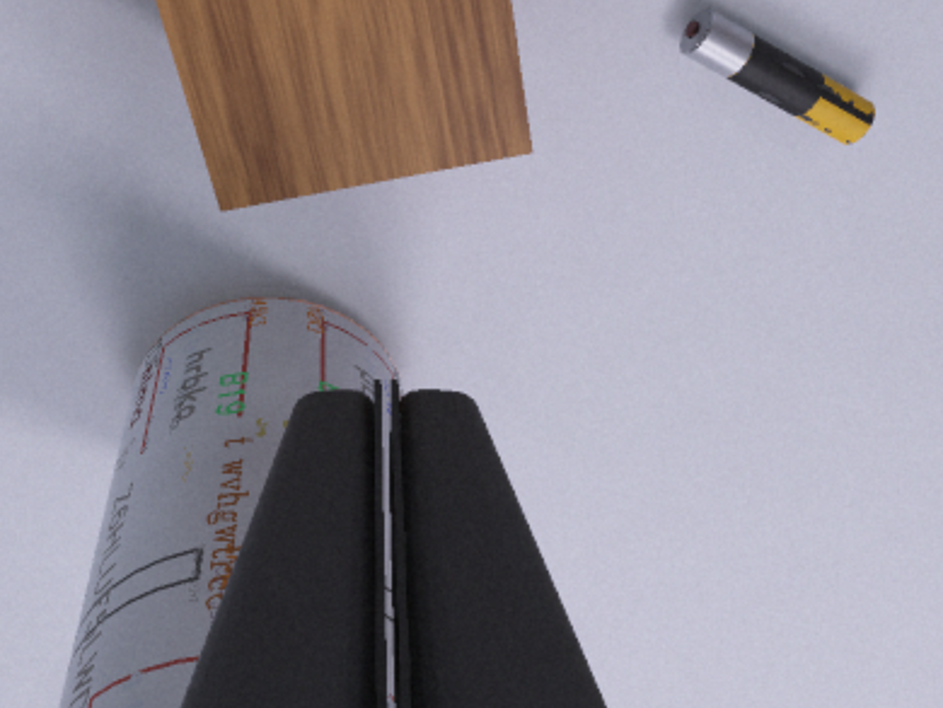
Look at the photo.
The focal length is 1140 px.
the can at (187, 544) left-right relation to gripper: left
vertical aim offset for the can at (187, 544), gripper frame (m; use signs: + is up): -0.083
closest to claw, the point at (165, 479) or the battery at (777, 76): point at (165, 479)
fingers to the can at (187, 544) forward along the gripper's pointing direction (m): 0.072
